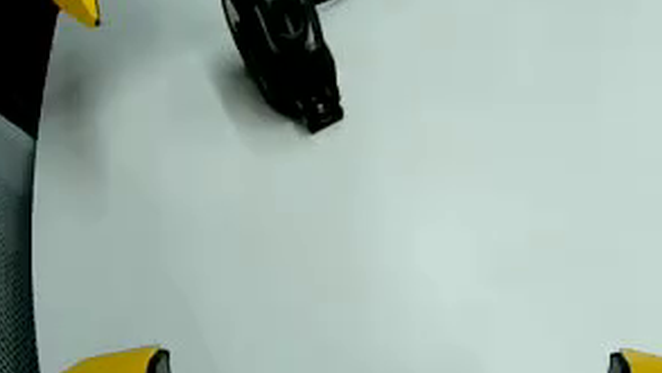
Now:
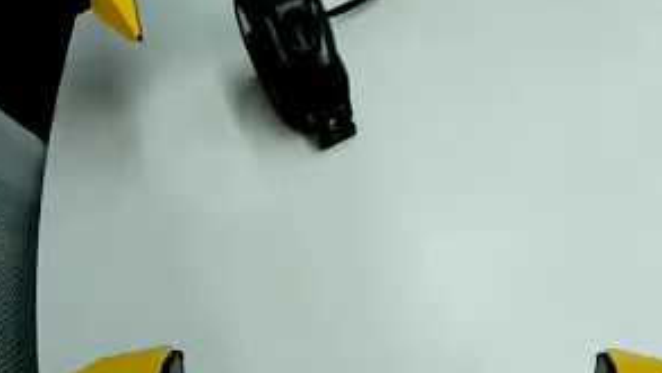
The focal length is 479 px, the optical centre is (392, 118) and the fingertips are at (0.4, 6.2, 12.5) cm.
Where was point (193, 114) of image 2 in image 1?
[180, 103]
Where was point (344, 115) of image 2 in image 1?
[332, 100]
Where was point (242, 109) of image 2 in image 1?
[229, 98]
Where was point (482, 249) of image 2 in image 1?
[470, 232]
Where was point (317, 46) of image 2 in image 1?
[304, 33]
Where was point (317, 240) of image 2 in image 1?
[308, 225]
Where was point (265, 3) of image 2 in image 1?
out of view
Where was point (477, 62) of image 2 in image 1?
[459, 47]
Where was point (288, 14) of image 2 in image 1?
[276, 2]
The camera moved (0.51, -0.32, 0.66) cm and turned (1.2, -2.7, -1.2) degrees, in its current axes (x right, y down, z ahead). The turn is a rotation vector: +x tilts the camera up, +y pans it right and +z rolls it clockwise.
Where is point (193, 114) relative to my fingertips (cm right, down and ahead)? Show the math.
In image 1: (180, 103)
Lens distortion: too large to triangulate
Depth: about 31.4 cm
Right of the camera: about -13.9 cm
Down from the camera: about -0.3 cm
From the fingertips = (right, down, depth) - fingertips = (-13.9, -0.3, 31.4) - (0.4, 6.2, 12.5) = (-14.3, -6.5, 18.9) cm
Would the fingertips close on that exact spot? no
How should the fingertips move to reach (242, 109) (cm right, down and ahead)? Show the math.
In image 1: (229, 98)
Lens distortion: too large to triangulate
Depth: about 31.0 cm
Right of the camera: about -10.0 cm
Down from the camera: about -0.6 cm
From the fingertips = (right, down, depth) - fingertips = (-10.0, -0.6, 31.0) - (0.4, 6.2, 12.5) = (-10.4, -6.8, 18.5) cm
Would the fingertips close on that exact spot? no
